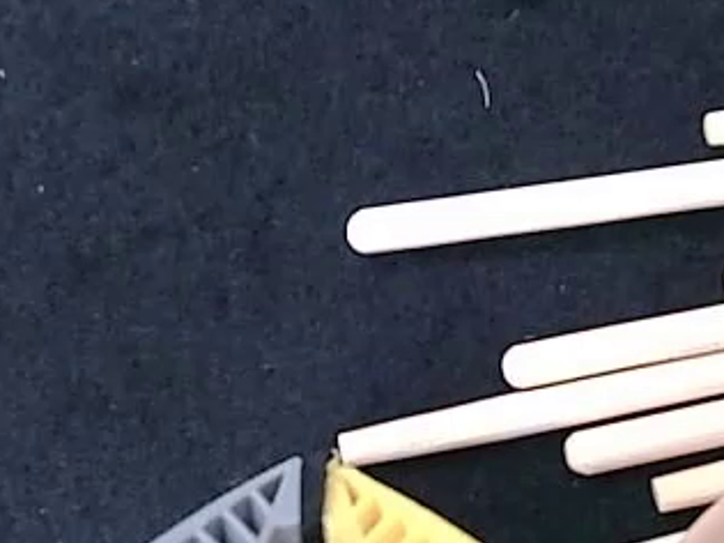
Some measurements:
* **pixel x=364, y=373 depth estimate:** 0.133m
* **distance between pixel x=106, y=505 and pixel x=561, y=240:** 0.067m
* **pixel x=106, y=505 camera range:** 0.133m
